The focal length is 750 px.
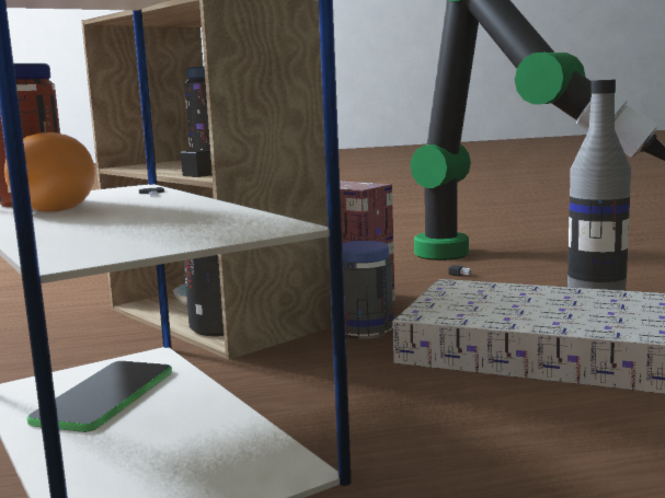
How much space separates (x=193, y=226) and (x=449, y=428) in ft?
0.968

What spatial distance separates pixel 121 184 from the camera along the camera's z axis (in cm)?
107.6

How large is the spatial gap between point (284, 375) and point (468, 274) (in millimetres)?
476

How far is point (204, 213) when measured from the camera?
2.101ft

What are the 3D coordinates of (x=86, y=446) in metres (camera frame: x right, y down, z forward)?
(-0.217, 0.174, 0.660)

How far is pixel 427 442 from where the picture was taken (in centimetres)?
65.2

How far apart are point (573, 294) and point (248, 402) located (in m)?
0.413

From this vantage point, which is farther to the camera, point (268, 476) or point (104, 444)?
point (104, 444)

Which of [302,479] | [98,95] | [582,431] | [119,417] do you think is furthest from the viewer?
[98,95]

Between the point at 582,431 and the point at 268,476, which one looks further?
the point at 582,431

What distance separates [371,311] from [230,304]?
0.173m

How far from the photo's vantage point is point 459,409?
2.345ft

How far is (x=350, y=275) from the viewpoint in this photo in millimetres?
907

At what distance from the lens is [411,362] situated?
32.74 inches

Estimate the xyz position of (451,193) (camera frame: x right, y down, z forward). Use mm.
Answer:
(210, -98, 1318)

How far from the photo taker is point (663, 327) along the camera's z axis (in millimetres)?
769

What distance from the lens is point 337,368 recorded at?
0.567 metres
